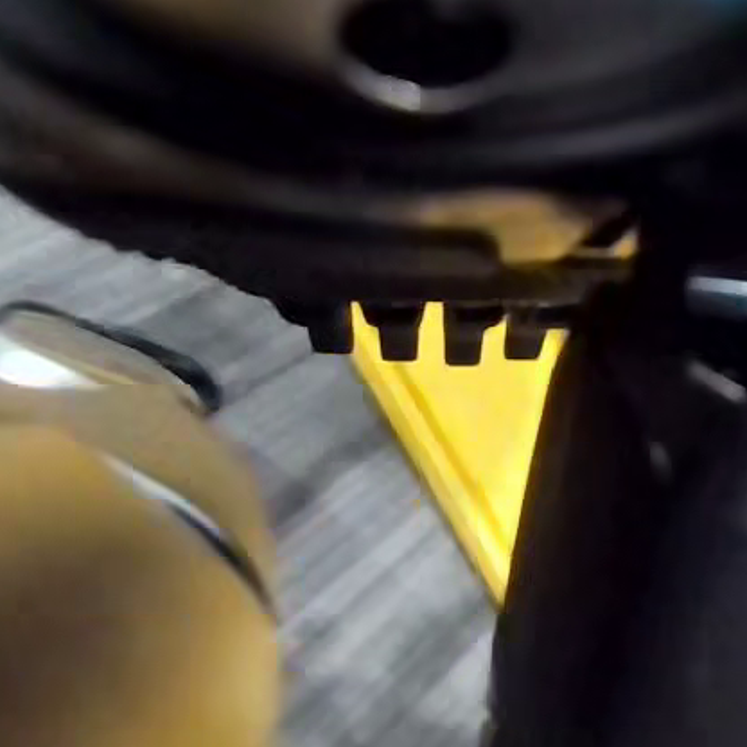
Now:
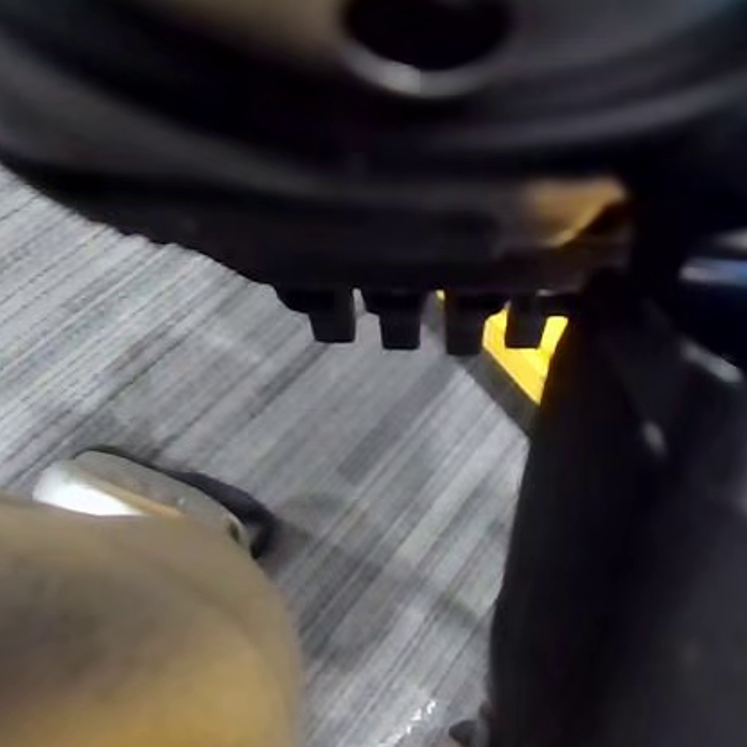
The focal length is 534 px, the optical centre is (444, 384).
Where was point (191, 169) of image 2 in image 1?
on the gripper
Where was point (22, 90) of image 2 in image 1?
moved
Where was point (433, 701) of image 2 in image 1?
out of view
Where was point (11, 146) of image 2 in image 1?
on the gripper
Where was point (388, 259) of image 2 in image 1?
on the gripper
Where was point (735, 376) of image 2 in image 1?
on the gripper
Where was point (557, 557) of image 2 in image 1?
on the gripper
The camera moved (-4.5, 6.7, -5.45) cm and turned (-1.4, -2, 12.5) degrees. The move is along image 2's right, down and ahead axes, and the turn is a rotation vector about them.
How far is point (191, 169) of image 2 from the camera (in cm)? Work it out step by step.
Same point in image 1: it moves with the camera, so can't triangulate
Depth by eye ≈ 4.8 cm
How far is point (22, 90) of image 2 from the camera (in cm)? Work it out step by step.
Same point in image 1: it moved, so can't triangulate
Depth by eye ≈ 4.3 cm
